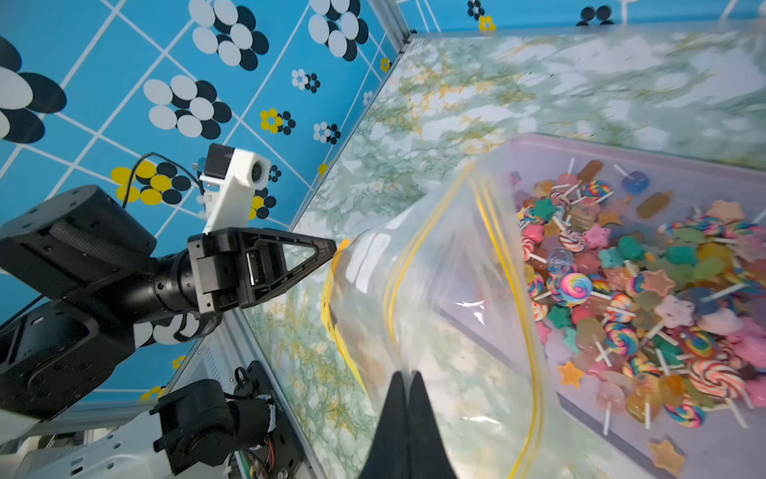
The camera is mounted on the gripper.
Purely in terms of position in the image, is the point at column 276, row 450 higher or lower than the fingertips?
lower
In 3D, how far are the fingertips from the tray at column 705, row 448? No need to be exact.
291 mm
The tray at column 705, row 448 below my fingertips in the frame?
yes
